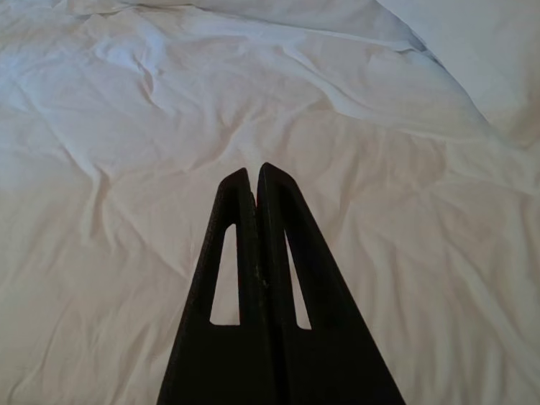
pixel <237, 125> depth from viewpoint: 704 mm
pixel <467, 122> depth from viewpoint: 732 mm
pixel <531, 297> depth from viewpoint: 504 mm
